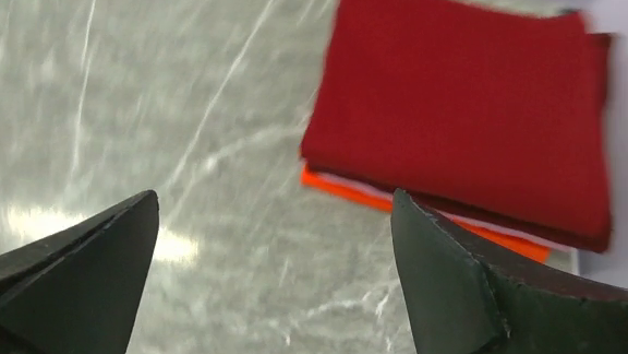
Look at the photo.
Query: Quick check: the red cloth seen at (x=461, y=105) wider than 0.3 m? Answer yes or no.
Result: no
